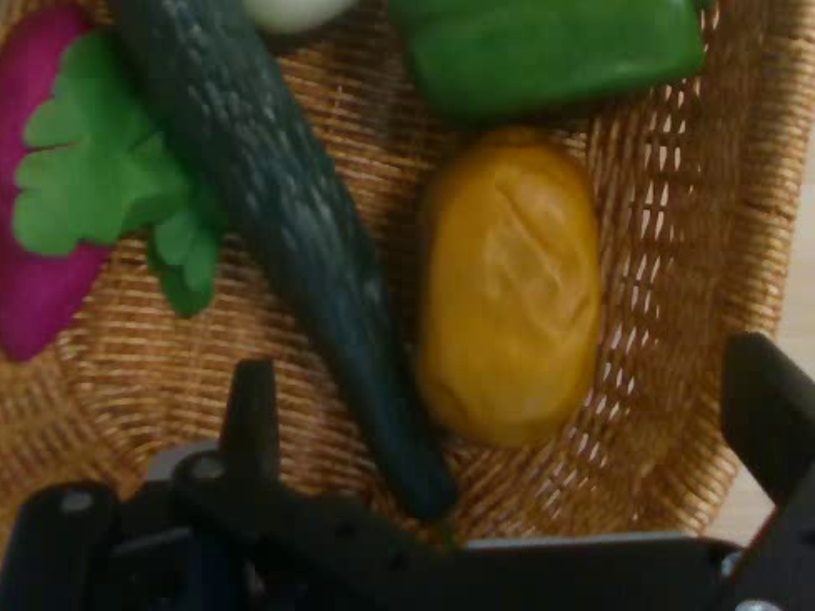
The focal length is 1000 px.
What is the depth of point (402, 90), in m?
0.337
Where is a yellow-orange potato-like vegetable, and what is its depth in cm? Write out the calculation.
Position in the image: (510, 315)
Endpoints: (503, 445), (518, 128)
Span in the image = sqrt((518 - 503)**2 + (445 - 128)**2) = 317 px
Real span ~ 9.1 cm
Depth = focal length * real span / span in the image = 1000 * 9.1 / 317 = 28.7 cm
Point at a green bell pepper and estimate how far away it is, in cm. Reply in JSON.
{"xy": [539, 2], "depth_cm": 27.1}
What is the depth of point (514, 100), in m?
0.283
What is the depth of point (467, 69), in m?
0.281
